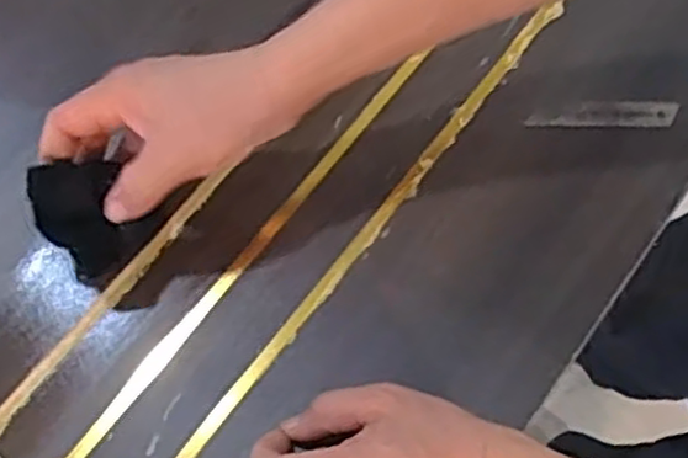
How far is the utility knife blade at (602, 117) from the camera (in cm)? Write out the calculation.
Endpoints: (529, 116), (678, 115)
Physical size ≈ 10.1 cm
Size in pixels = √((678 - 529)² + (116 - 115)²) = 149 px
Focal length ≈ 860 px
Distance = focal length · physical size / size in pixels = 860 · 10.1 / 149 = 58.3 cm
